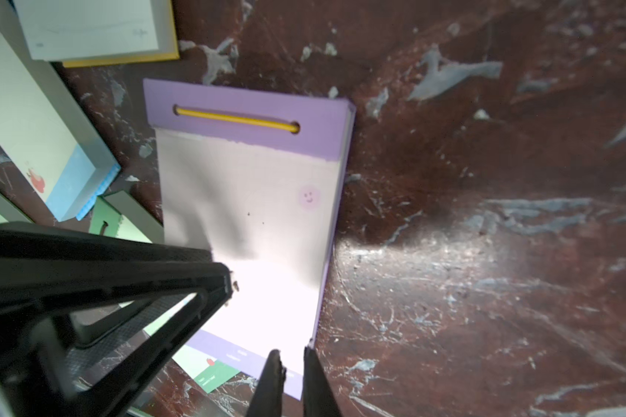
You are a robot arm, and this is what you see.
[request] What's the lateral misalignment of the white page at column 238, row 209 relative to the jaws, in centimetres?
[reply] 2.5 to the left
[request] Report the distance the white page at column 238, row 209 lies ahead of the fingertips along the gripper's heading. Use centimetres. Number only.
[reply] 4.2
[request] In the end effector's frame, where vertically is the white page at column 238, row 209 compared with the gripper's line of pointing, in centimetres?
[reply] 4.0 up
